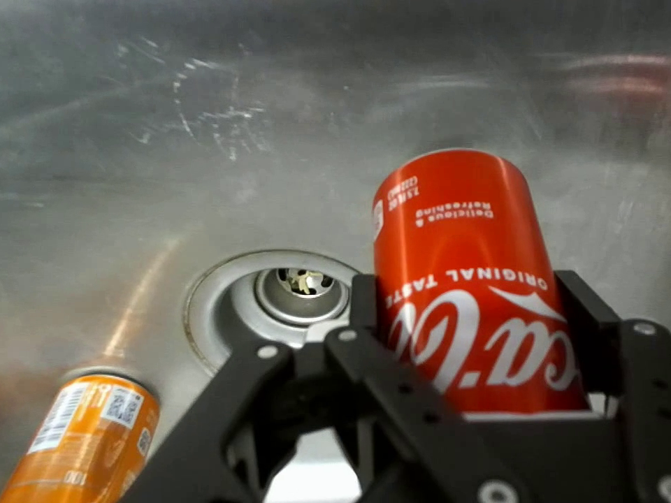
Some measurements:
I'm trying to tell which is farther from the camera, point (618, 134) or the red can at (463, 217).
Point (618, 134) is further away.
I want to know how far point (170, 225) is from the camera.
I'd estimate 22.3 centimetres.
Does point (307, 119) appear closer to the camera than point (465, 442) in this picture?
No.
